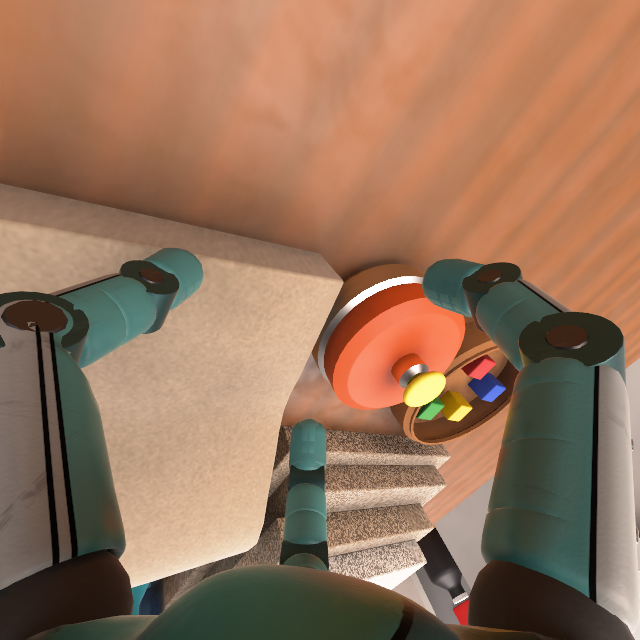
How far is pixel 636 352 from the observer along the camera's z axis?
0.56 meters

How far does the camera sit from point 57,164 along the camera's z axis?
14.5 centimetres

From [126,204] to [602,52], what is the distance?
305mm

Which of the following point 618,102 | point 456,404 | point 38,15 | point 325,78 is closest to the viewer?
point 38,15

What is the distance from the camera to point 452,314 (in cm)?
21.9

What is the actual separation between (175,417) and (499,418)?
0.51m

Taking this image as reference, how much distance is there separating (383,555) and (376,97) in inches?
17.01

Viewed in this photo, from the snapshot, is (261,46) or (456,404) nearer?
(261,46)

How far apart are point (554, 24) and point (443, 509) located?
0.83m

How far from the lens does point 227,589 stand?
0.091 ft

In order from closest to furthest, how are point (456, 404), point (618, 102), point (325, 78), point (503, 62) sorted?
point (325, 78) → point (503, 62) → point (618, 102) → point (456, 404)

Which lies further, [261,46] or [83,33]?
[261,46]

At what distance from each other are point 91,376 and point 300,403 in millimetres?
185

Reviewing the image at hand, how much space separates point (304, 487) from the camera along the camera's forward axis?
0.475 feet

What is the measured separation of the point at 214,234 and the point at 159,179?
0.120 ft

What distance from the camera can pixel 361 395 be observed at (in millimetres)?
236

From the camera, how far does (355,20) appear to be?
0.15 metres

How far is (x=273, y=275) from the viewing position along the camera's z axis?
0.17 meters

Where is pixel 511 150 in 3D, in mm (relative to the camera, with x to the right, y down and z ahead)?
(135, -119, 224)

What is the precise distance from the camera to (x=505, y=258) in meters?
0.29

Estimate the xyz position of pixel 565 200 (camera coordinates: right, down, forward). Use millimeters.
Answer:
(210, -102, 272)

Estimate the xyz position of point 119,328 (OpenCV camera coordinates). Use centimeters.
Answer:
(-5.1, 0.2, 8.1)
